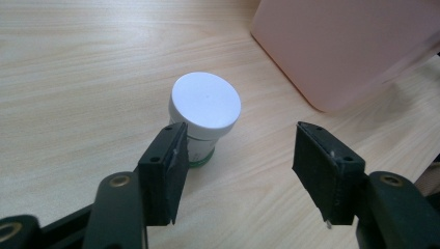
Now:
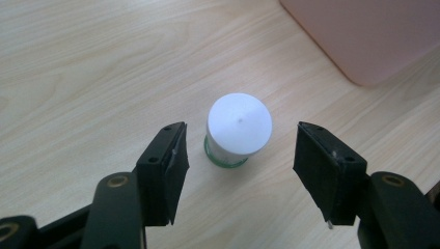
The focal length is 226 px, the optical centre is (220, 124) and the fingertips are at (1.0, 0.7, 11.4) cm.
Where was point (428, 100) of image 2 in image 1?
[376, 133]
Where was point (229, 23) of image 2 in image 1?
[204, 39]
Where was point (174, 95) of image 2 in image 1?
[137, 87]
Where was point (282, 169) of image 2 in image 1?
[246, 176]
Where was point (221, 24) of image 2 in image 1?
[196, 38]
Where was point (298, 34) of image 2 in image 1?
[266, 61]
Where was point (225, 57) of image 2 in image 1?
[196, 65]
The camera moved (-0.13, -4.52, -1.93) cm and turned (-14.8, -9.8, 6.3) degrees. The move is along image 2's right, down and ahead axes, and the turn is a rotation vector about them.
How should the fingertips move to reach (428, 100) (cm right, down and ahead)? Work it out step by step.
Match in image 1: (376, 133)
Lens distortion: small
Without the rotation = (376, 133) rotated by (14.8, 9.8, -6.3) degrees = (446, 47)
Shift in y = 47 - 100 = -53 px
Pixels from centre = 47 - 124 = -77 px
Depth = (focal length · move down - pixels from centre · move ahead) / shift = (226 · (-4.52) - (-77) · (-1.93)) / (-53) = (-1021.52 - 148.61) / (-53) = -1170.13 / (-53) = 22.1 cm
Right of the camera ≈ 20.5 cm
Down from the camera ≈ -2.4 cm
From the fingertips = (right, down, depth) - fingertips = (20.5, -2.4, 22.1) - (1.0, 0.7, 11.4) = (19.5, -3.1, 10.7) cm
Between the fingers? no
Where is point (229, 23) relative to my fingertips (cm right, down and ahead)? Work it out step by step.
Match in image 1: (204, 39)
Lens distortion: small
Without the rotation = (204, 39) rotated by (14.8, 9.8, -6.3) degrees = (229, -36)
Shift in y = -36 - 23 = -59 px
Pixels from centre = -36 - 124 = -160 px
Depth = (focal length · move down - pixels from centre · move ahead) / shift = (226 · (-4.52) - (-160) · (-1.93)) / (-59) = (-1021.52 - 308.8) / (-59) = -1330.32 / (-59) = 22.5 cm
Right of the camera ≈ 1.0 cm
Down from the camera ≈ -10.2 cm
From the fingertips = (right, down, depth) - fingertips = (1.0, -10.2, 22.5) - (1.0, 0.7, 11.4) = (0.0, -10.9, 11.1) cm
Between the fingers? no
